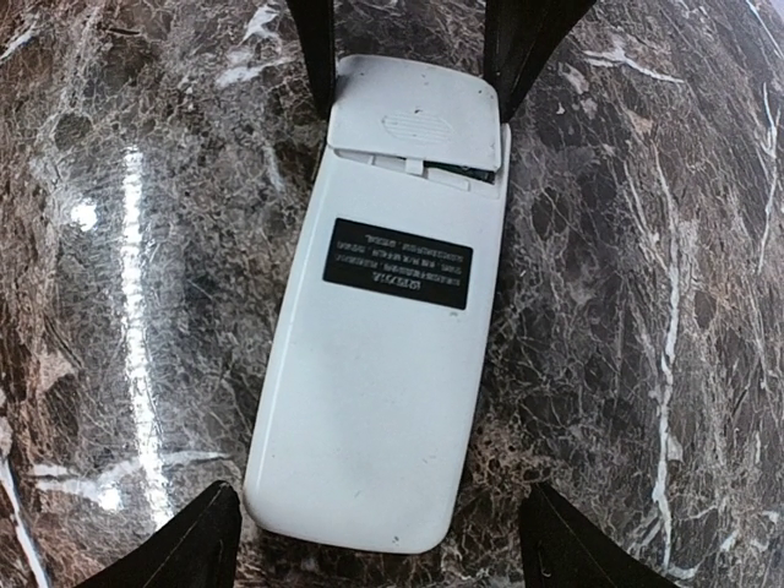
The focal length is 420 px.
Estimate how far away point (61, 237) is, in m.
0.111
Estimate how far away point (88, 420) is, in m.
0.103
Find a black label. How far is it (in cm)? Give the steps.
Position in the image: (369, 257)
Edges: (329, 249), (469, 278)
Size in the image = √((469 − 329)² + (278 − 249)²) = 143 px
Physical size ≈ 3.6 cm
Depth = focal length × physical size ÷ size in the image = 420 × 3.6 ÷ 143 = 10.6 cm
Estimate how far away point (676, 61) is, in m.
0.167
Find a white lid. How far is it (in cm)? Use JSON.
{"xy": [407, 109], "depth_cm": 11.2}
